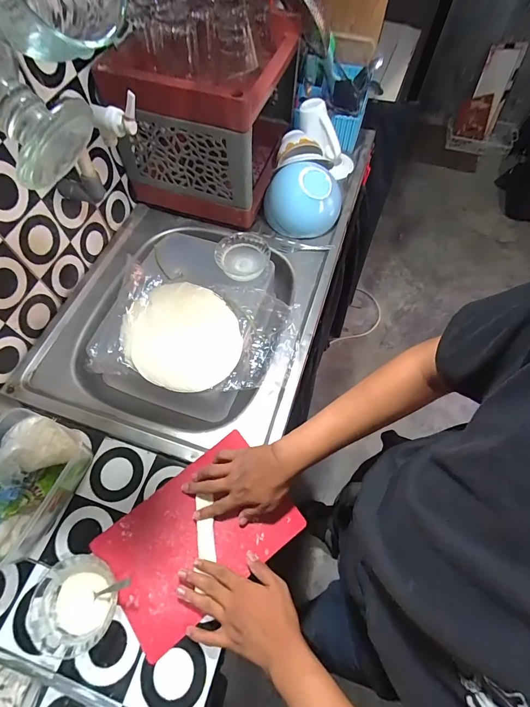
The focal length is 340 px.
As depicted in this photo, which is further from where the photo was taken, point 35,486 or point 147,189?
point 147,189

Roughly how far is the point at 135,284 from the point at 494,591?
64.6 centimetres

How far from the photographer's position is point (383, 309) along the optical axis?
1737mm

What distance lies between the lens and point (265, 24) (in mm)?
661

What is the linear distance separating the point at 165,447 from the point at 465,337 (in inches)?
18.57

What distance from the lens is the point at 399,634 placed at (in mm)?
308

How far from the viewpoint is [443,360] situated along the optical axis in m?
0.381

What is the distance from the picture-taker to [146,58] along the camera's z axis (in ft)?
1.986

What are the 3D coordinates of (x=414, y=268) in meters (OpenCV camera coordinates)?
(0.817, -0.467, 1.885)

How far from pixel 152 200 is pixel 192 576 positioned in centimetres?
77.6

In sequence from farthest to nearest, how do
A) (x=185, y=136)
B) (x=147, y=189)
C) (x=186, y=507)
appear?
(x=147, y=189), (x=185, y=136), (x=186, y=507)

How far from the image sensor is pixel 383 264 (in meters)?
1.892

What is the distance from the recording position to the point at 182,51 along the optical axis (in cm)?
59.3

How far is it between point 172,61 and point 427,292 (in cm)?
159.4

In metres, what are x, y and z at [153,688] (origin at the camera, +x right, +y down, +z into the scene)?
(-0.148, 0.445, 0.458)

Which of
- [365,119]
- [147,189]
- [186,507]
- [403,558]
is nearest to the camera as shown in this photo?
[403,558]

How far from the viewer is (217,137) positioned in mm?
622

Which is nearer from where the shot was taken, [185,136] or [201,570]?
[201,570]

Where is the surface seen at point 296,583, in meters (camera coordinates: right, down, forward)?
(0.108, 0.795, 1.188)

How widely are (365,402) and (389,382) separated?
0.040 meters

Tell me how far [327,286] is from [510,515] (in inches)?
23.01

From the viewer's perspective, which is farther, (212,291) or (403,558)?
(212,291)

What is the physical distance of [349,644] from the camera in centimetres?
51.3
